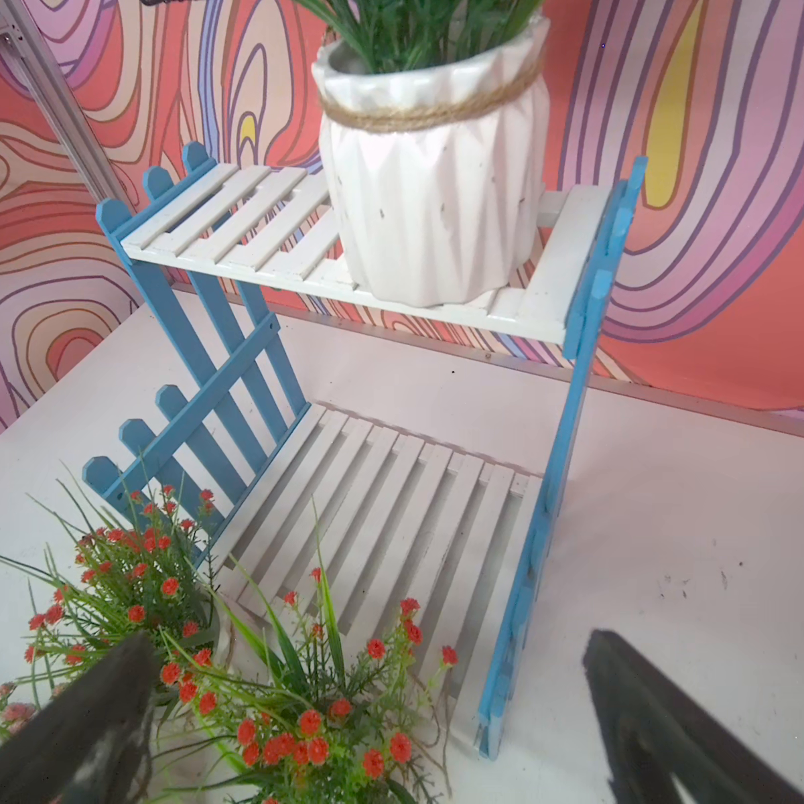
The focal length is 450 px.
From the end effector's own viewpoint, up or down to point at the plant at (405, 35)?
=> up
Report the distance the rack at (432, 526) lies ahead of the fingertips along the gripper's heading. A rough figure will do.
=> approximately 0.28 meters
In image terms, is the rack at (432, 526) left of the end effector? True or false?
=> false
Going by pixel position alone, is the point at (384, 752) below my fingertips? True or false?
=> true
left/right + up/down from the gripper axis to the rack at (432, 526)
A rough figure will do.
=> 0.05 meters right, 0.21 meters down
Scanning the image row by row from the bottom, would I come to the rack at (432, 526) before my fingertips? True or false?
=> false
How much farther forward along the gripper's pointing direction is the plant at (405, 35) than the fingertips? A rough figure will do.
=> approximately 0.12 meters
